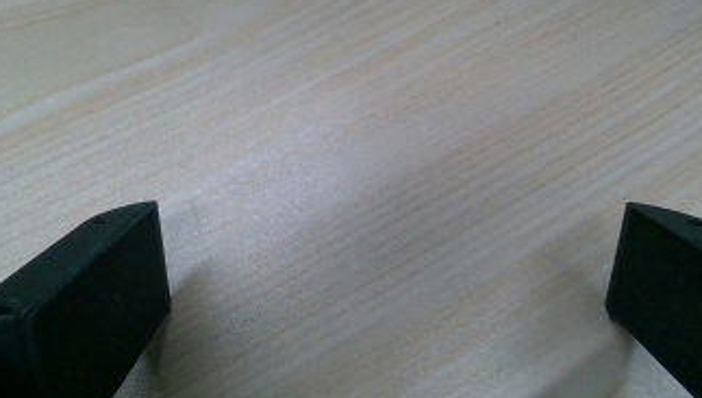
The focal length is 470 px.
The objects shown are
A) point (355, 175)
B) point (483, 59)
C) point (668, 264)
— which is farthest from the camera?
point (483, 59)

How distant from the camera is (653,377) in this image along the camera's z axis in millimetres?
117

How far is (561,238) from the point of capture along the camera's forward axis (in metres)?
0.135

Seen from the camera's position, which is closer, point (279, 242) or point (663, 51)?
point (279, 242)

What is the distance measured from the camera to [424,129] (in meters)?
0.151

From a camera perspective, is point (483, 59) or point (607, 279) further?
point (483, 59)

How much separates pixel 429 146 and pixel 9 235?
0.124 m

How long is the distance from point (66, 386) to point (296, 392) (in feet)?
0.193

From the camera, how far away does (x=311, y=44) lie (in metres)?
0.168

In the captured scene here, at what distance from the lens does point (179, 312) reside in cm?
12.2

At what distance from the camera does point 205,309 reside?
0.122 metres

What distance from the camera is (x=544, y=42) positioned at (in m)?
0.172

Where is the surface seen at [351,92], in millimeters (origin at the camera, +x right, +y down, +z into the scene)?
(0, -36, 158)

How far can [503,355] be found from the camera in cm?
11.9

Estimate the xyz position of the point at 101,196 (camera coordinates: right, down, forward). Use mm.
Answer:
(-73, -1, 137)

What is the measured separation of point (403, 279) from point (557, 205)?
0.052 meters

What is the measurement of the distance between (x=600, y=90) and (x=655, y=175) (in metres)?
0.035

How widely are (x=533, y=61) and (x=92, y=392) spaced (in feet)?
0.529

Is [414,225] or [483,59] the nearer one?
[414,225]

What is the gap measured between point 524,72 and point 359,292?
98 mm

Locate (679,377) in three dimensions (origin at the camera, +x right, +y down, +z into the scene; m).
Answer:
(0.057, 0.031, 0.081)

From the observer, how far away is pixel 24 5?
17.5cm

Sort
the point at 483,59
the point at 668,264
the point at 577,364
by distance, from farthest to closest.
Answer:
the point at 483,59
the point at 577,364
the point at 668,264
